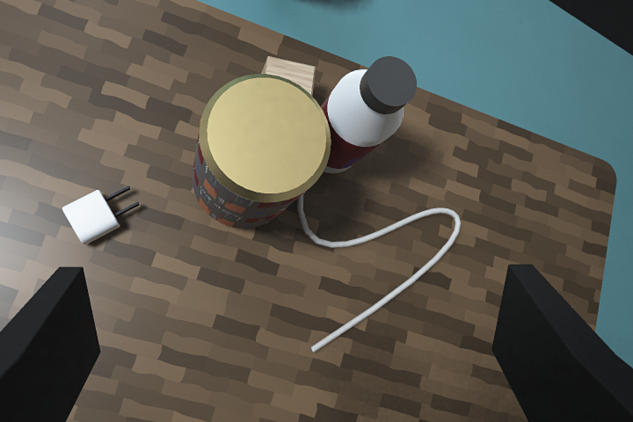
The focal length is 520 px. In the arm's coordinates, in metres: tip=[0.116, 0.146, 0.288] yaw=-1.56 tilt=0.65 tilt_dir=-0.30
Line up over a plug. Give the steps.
Plug: pixel (94, 215)
Going straight down, the gripper lands at: (208, 306)
Error right in the picture ~ -0.077 m
Error up in the picture ~ 0.060 m
Picture right, in the arm's axes = (cos(yaw), sin(yaw)) = (cos(-1.56), sin(-1.56)) = (0.011, -1.000)
Picture up, in the arm's axes = (-sin(yaw), cos(yaw)) = (1.000, 0.011)
Move = error right * picture right + error up * picture up = -0.077 * (0.011, -1.000) + 0.060 * (1.000, 0.011) = (0.059, 0.078) m
Goal = tip + move = (0.116, 0.146) + (0.059, 0.078) = (0.175, 0.224) m
Length of the move = sqrt(0.059**2 + 0.078**2) = 0.098 m
Lined up to begin with (within 0.02 m)? 0.098 >= 0.02, so no
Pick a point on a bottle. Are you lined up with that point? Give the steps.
Bottle: pixel (367, 110)
Going straight down, the gripper lands at: (208, 306)
Error right in the picture ~ 0.084 m
Error up in the picture ~ 0.113 m
Picture right, in the arm's axes = (cos(yaw), sin(yaw)) = (cos(-1.56), sin(-1.56)) = (0.011, -1.000)
Picture up, in the arm's axes = (-sin(yaw), cos(yaw)) = (1.000, 0.011)
Move = error right * picture right + error up * picture up = 0.084 * (0.011, -1.000) + 0.113 * (1.000, 0.011) = (0.114, -0.083) m
Goal = tip + move = (0.116, 0.146) + (0.114, -0.083) = (0.230, 0.063) m
Length of the move = sqrt(0.114**2 + (-0.083)**2) = 0.141 m
Lined up (within 0.02 m)? 0.141 >= 0.02, so no
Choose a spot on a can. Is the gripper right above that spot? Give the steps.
Can: pixel (258, 149)
Going straight down, the gripper lands at: (208, 306)
Error right in the picture ~ 0.018 m
Error up in the picture ~ 0.084 m
Picture right, in the arm's axes = (cos(yaw), sin(yaw)) = (cos(-1.56), sin(-1.56)) = (0.011, -1.000)
Picture up, in the arm's axes = (-sin(yaw), cos(yaw)) = (1.000, 0.011)
Move = error right * picture right + error up * picture up = 0.018 * (0.011, -1.000) + 0.084 * (1.000, 0.011) = (0.084, -0.017) m
Goal = tip + move = (0.116, 0.146) + (0.084, -0.017) = (0.200, 0.129) m
Length of the move = sqrt(0.084**2 + (-0.017)**2) = 0.086 m
Lined up (within 0.02 m)? 0.086 >= 0.02, so no
